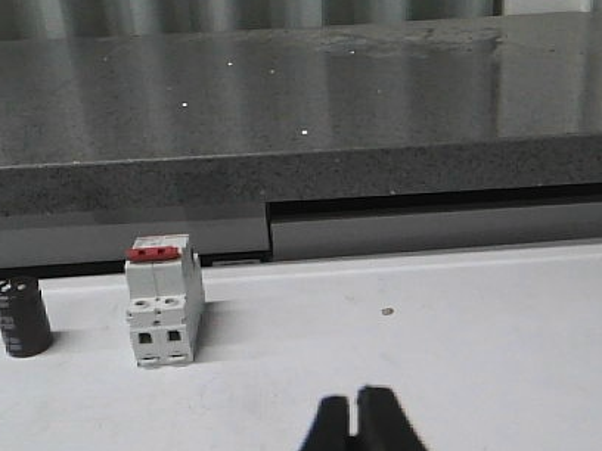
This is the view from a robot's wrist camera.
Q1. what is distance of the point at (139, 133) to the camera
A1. Approx. 61.0 centimetres.

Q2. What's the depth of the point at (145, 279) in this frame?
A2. Approx. 46.0 centimetres.

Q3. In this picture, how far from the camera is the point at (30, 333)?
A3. Approx. 49.0 centimetres.

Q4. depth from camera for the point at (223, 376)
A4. Approx. 45.4 centimetres.

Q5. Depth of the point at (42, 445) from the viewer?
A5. Approx. 40.9 centimetres.

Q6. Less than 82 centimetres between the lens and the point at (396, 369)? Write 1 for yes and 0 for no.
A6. 1

